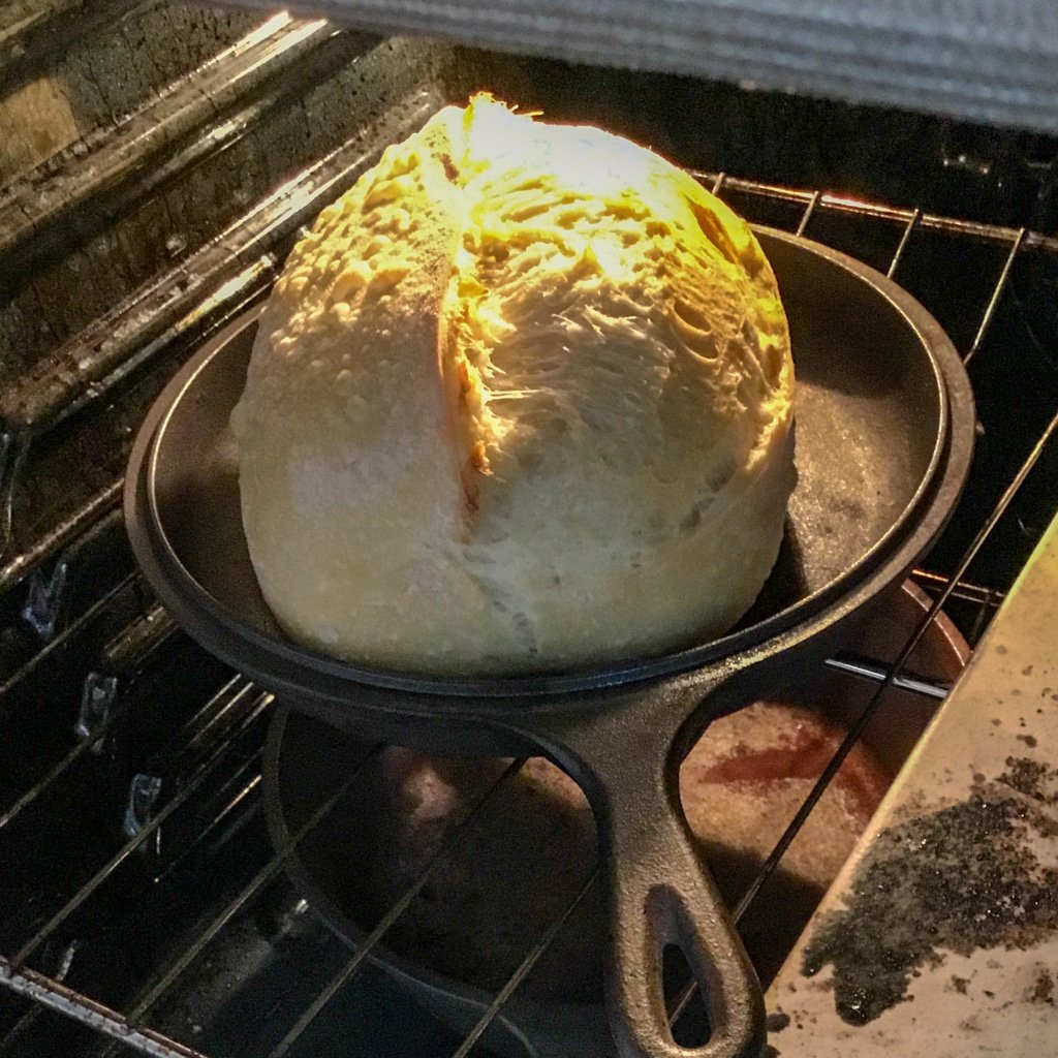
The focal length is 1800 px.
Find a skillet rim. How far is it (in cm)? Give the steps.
Pixel: (537, 682)
Edge pixels: (169, 607), (963, 473)
Size in pixels = √((963 - 169)² + (607 - 473)²) = 805 px
Physical size ≈ 25.0 cm
Depth = focal length · physical size / size in pixels = 1800 · 25.0 / 805 = 55.9 cm
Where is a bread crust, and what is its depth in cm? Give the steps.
Pixel: (517, 407)
Edge pixels: (301, 641), (711, 195)
Size in pixels = √((711 - 301)² + (641 - 195)²) = 606 px
Physical size ≈ 18.8 cm
Depth = focal length · physical size / size in pixels = 1800 · 18.8 / 606 = 55.8 cm
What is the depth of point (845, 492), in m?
0.652
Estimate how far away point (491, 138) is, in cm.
62.4
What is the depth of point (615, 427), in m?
0.545
